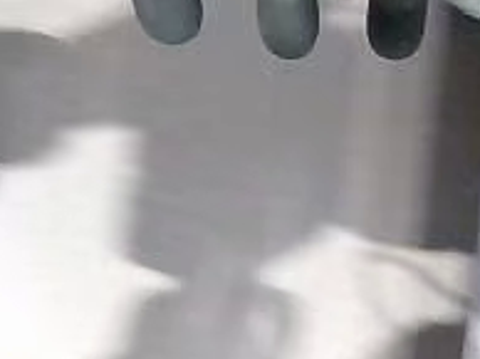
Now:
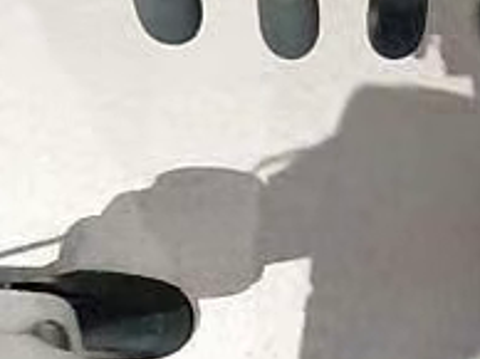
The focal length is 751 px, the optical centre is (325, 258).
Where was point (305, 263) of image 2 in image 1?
[125, 140]
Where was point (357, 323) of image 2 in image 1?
[184, 207]
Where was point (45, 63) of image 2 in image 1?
out of view
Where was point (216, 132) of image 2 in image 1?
out of view
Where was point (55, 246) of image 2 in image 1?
out of view
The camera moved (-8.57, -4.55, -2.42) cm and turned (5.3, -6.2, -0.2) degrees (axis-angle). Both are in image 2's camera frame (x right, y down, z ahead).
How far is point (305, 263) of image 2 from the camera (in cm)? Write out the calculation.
Match in image 1: (125, 140)
Lens distortion: small
Without the rotation = (125, 140) rotated by (-5.3, 6.2, 0.2) degrees = (212, 212)
Parallax in x = 212 - 305 = -93 px
Pixels from centre = 212 - 325 = -113 px
Depth = (focal length · move right - pixels from centre · move ahead) / parallax = (751 · (-8.57) - (-113) · (-2.42)) / (-93) = (-6436.07 - 273.46) / (-93) = -6709.53 / (-93) = 72.1 cm
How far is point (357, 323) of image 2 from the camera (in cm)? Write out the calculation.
Match in image 1: (184, 207)
Lens distortion: small
Without the rotation = (184, 207) rotated by (-5.3, 6.2, 0.2) degrees = (267, 277)
Parallax in x = 267 - 357 = -90 px
Pixels from centre = 267 - 325 = -58 px
Depth = (focal length · move right - pixels from centre · move ahead) / parallax = (751 · (-8.57) - (-58) · (-2.42)) / (-90) = (-6436.07 - 140.36) / (-90) = -6576.43 / (-90) = 73.1 cm
